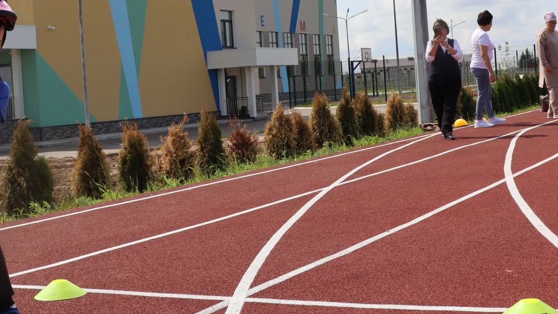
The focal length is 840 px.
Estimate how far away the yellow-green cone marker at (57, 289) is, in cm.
575.4
